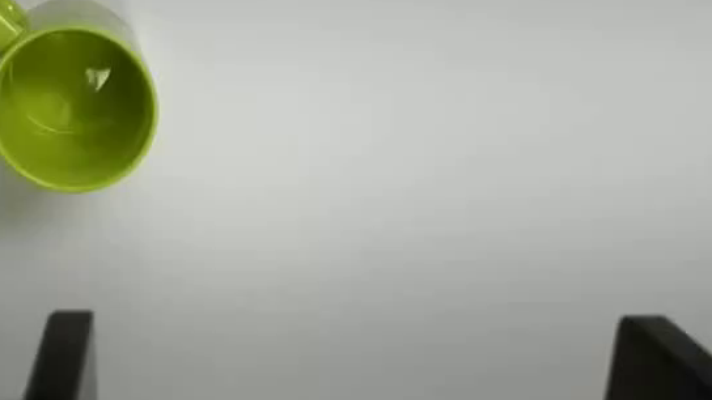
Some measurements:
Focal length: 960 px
**Question:** How far off is the mug at (73, 113) from whoever took this picture? I need it in millimetres.
**Answer:** 549 millimetres.

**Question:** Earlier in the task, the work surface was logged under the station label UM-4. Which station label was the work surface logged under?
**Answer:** The work surface was logged under the station label UM-4.

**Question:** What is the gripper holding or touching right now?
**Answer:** The gripper isn't holding anything, and nothing is between its fingers.

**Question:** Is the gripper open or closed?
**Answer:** It is open.

**Question:** camera to the surface at (93, 100) distance pls
I need it in millimetres.
**Answer:** 550 millimetres.

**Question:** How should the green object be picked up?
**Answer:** Gently, by its rim or handle.

